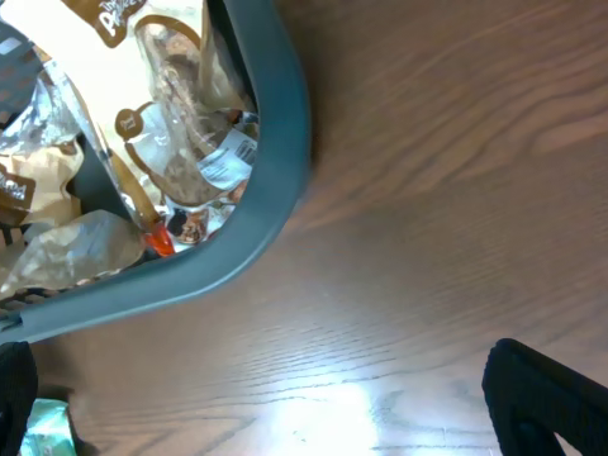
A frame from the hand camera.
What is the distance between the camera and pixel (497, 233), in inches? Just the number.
15.5

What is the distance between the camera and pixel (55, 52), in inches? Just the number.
11.4

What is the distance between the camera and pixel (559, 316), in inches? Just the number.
15.1

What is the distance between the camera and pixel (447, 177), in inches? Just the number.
15.8

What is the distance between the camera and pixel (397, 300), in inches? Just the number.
16.3

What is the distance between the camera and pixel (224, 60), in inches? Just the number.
10.7

